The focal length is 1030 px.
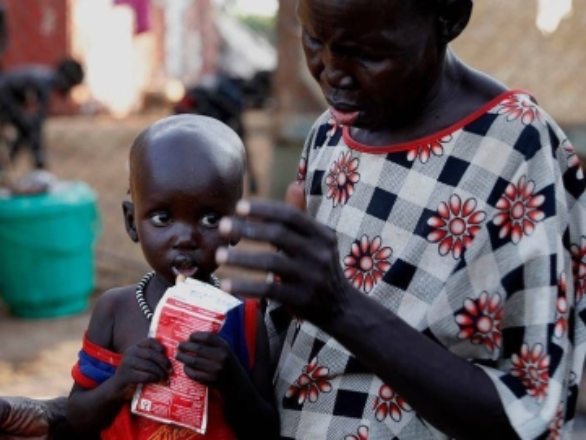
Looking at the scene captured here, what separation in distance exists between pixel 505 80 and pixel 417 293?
5.63m

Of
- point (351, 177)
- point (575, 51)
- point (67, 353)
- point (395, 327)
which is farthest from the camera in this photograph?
point (575, 51)

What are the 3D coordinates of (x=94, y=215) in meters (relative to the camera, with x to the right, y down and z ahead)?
(-1.20, -0.03, 6.20)

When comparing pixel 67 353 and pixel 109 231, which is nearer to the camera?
pixel 67 353

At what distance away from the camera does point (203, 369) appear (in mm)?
1650

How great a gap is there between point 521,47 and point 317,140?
5526 mm

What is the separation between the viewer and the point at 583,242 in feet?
5.29

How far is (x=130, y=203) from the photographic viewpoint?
2016 millimetres

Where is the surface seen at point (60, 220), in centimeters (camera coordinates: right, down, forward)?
(-136, 0, 598)

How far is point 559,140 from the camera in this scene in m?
1.61

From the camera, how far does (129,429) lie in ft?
5.88

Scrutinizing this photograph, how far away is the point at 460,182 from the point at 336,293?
34 centimetres

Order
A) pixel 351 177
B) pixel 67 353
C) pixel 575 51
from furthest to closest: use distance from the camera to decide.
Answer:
pixel 575 51 > pixel 67 353 > pixel 351 177

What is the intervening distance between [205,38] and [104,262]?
41.9ft

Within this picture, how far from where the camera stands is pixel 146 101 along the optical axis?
16.1m

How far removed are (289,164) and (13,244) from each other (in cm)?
206

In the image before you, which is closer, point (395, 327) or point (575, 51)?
point (395, 327)

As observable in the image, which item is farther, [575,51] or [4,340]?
[575,51]

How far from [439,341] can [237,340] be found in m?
0.41

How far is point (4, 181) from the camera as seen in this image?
7.89m

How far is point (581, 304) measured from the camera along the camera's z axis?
163 cm

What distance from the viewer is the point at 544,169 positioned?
155cm

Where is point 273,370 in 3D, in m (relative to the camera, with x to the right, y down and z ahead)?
(-0.04, 0.28, 1.87)
